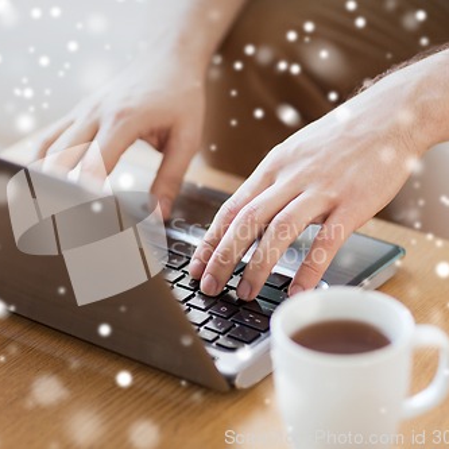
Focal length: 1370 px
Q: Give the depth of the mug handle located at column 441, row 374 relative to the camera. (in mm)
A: About 923 mm.
